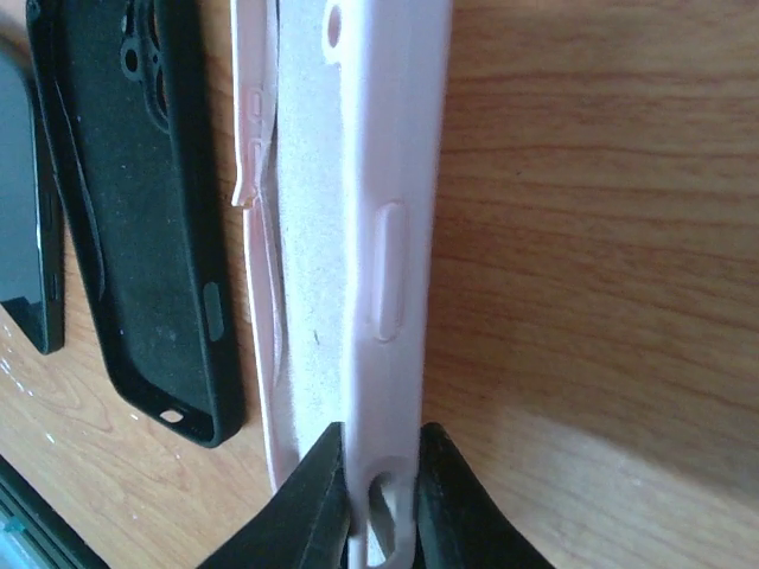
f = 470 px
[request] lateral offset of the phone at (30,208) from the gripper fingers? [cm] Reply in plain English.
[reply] Measured left/right from the fingertips, the phone at (30,208) sits 15.3 cm left.
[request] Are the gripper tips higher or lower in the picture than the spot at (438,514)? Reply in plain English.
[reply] The gripper tips are higher in the picture.
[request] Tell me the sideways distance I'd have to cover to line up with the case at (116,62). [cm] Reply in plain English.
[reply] The off-center distance of the case at (116,62) from the gripper centerline is 8.4 cm left.
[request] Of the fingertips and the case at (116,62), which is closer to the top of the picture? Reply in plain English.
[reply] The case at (116,62) is closer to the top edge than the fingertips.
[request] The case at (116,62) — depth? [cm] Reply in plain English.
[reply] Seen from the camera, the case at (116,62) lies at a depth of 14.2 cm.
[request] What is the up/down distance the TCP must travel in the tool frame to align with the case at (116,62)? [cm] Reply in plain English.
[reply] On the wrist cam picture, the case at (116,62) is away from where the fingers aim, vertically, by 6.8 cm up.
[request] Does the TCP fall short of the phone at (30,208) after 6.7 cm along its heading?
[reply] yep
